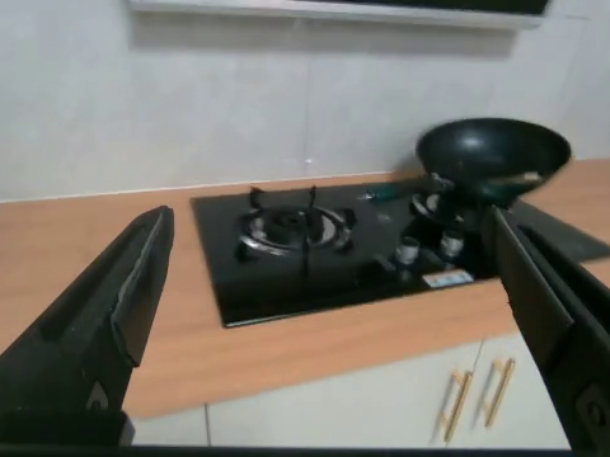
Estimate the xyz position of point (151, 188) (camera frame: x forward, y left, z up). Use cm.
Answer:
(91.8, 34.0, 8.9)

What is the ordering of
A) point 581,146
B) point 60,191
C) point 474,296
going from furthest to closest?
point 581,146, point 60,191, point 474,296

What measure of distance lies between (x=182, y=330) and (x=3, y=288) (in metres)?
0.269

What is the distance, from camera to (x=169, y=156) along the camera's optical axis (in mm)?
925

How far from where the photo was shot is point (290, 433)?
0.594 m

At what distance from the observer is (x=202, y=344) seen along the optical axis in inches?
19.99

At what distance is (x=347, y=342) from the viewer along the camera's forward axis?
54.5 cm

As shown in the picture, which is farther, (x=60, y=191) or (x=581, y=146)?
(x=581, y=146)

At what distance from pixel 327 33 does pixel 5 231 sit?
731mm

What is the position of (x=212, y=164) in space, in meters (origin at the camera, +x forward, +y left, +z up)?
(0.967, 0.215, 0.149)

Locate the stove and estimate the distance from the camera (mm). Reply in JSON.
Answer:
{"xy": [327, 259], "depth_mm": 681}

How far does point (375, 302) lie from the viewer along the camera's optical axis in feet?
1.985

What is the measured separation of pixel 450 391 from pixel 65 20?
91.5cm

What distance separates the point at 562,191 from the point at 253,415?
33.34 inches

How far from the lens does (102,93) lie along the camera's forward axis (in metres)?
0.817

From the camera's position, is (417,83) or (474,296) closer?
(474,296)

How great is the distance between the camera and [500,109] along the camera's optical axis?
111.3 centimetres

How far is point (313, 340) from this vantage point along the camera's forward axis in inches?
21.10
